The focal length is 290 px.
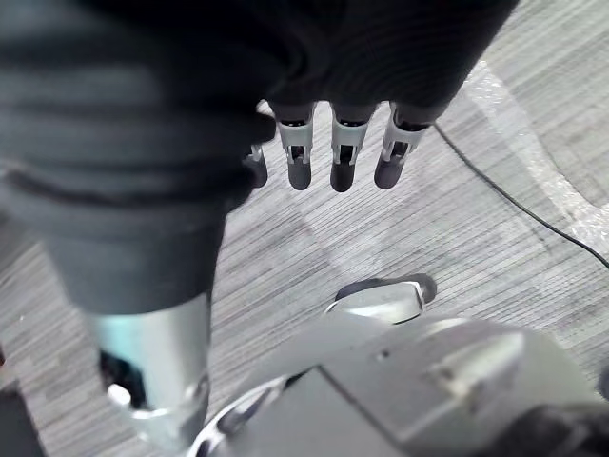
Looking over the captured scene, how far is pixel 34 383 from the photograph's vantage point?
740 mm

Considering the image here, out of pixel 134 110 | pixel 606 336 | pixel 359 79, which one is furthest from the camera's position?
pixel 606 336

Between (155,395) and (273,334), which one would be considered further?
(273,334)

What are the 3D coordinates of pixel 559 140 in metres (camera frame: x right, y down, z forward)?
(0.454, -0.171, 0.491)

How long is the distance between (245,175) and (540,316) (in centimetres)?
61.2

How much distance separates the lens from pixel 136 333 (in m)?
0.07

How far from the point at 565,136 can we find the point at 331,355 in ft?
1.96

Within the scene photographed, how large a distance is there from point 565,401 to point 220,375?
0.63m

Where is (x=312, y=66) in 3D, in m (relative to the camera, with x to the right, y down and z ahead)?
(0.004, -0.041, 0.067)

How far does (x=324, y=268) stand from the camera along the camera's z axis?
0.59m

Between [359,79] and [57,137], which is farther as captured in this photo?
[359,79]

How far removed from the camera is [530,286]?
19.41 inches

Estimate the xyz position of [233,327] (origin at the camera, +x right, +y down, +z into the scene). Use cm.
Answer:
(-13.8, 19.3, 62.8)

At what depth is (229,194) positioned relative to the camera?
6.6 centimetres

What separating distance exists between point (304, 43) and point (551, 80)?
0.66m

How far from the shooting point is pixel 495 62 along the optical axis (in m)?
0.52

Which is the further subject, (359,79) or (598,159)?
(598,159)

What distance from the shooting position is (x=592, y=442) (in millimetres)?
97

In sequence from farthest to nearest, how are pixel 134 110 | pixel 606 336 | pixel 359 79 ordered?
1. pixel 606 336
2. pixel 359 79
3. pixel 134 110

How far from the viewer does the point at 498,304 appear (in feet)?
1.65

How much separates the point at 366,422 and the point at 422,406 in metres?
0.02

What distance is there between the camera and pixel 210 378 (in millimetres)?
639

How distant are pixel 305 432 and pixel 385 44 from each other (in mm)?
140
